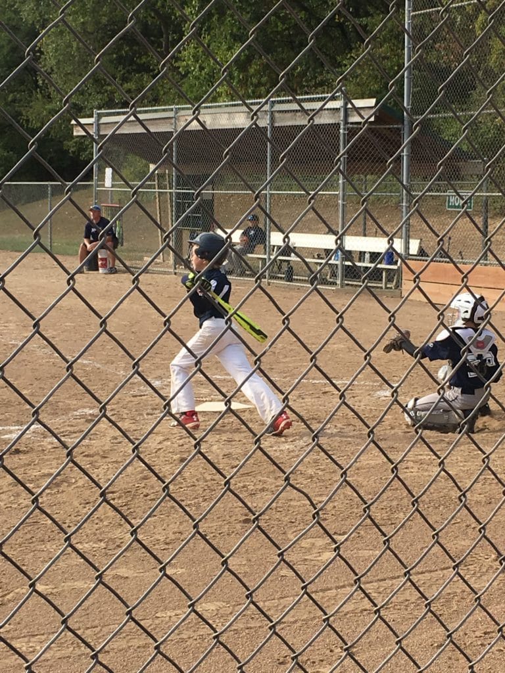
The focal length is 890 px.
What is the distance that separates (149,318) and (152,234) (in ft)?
52.6

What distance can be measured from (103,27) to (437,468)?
35698 mm

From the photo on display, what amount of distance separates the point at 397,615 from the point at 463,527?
1.28 m

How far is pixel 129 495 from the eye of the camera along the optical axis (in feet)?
18.4

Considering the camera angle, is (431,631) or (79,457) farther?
(79,457)

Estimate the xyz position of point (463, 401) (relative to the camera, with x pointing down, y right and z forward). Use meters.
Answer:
(0.51, 1.67, 7.05)

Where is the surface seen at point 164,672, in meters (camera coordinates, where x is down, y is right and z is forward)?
(1.30, -0.34, 3.46)

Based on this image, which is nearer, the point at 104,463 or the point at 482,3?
the point at 482,3

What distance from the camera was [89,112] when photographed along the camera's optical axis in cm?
4181

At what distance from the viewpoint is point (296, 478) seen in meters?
5.89

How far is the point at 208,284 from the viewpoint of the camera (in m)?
4.64

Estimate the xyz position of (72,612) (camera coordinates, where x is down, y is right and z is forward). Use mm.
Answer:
(668, -435, 2154)

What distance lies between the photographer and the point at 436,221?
23.3m

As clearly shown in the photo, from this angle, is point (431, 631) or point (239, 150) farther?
point (239, 150)

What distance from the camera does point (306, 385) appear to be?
8766 millimetres

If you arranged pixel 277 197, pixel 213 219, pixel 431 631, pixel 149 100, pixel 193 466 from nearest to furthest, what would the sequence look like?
pixel 213 219, pixel 431 631, pixel 193 466, pixel 277 197, pixel 149 100

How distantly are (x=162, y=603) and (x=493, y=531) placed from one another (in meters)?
1.90

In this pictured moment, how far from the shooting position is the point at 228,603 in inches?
159

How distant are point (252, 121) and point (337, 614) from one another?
2.48m

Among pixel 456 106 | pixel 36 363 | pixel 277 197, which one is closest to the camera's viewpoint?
pixel 36 363

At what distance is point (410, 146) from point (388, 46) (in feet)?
35.4

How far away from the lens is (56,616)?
153 inches

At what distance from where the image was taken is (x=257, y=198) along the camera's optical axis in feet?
7.19
